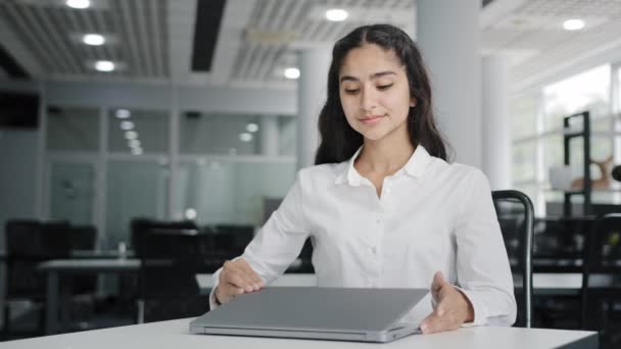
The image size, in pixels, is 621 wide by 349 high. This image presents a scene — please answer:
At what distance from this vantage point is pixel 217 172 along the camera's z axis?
38.1ft

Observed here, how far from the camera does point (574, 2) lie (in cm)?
609

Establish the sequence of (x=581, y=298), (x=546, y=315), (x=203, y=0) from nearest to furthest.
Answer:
(x=581, y=298), (x=546, y=315), (x=203, y=0)

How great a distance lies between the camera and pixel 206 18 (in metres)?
7.46

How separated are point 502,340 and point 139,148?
1075 cm

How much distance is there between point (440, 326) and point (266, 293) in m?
0.30

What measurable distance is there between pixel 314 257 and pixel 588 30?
4311 millimetres

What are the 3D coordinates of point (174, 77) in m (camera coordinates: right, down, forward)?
(-1.95, -1.40, 10.79)

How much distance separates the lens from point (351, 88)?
1.60 meters

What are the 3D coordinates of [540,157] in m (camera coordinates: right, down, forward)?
(3.29, -0.24, 10.77)

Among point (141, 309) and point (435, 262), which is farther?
point (141, 309)

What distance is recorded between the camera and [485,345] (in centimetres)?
106

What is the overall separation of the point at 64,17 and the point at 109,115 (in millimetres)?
3830

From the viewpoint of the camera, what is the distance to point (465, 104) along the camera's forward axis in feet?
13.3

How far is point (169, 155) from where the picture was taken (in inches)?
452

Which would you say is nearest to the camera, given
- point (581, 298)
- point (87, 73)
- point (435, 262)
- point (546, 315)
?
point (435, 262)

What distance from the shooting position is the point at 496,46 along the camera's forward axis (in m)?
8.60

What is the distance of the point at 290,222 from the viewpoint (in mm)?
1726

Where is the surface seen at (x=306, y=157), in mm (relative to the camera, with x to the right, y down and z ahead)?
(-39, -184, 8234)

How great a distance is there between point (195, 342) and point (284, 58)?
852 cm

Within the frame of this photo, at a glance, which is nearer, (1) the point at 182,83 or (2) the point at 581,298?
(2) the point at 581,298

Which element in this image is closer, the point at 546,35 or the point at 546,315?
the point at 546,315

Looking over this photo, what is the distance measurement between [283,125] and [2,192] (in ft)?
13.9
